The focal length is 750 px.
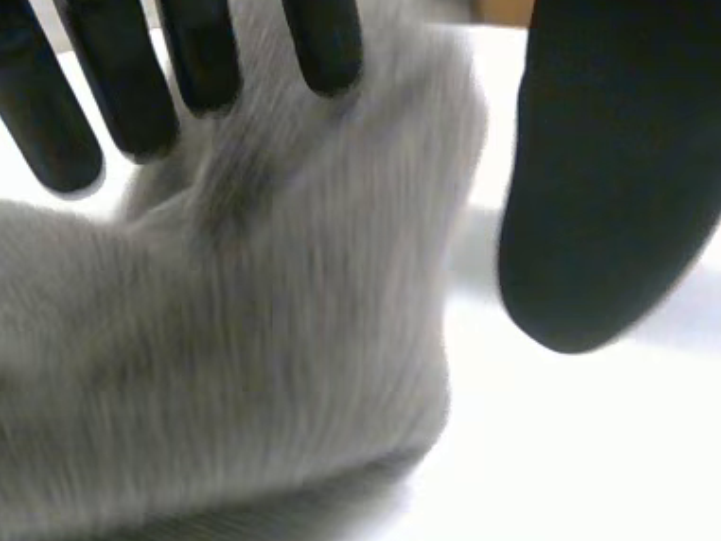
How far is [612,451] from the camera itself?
0.857 ft

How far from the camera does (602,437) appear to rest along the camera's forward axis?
266 mm

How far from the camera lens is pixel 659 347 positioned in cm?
30.9

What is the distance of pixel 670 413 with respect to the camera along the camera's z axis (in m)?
0.277

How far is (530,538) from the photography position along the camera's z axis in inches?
9.12
